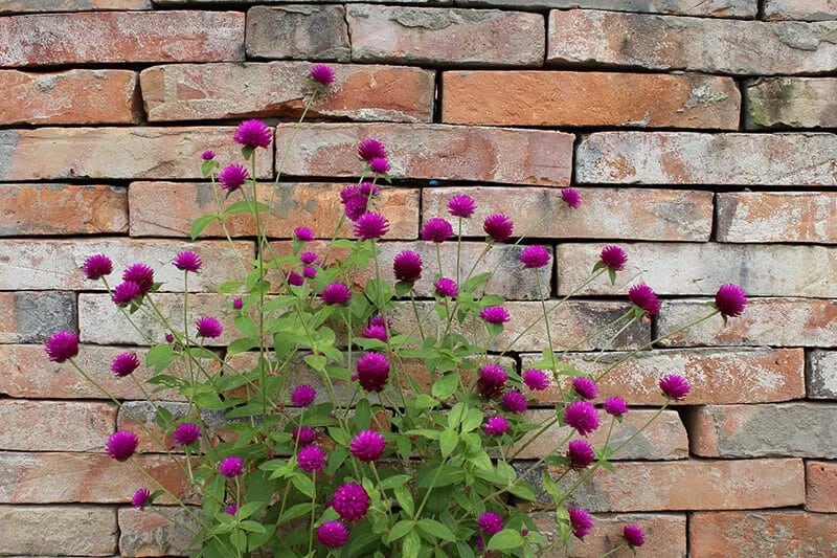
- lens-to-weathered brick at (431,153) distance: 69.7 cm
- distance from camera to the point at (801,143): 70.8 cm
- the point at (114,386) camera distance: 69.8 cm
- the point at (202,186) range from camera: 69.7 cm
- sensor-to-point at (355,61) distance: 69.8 cm
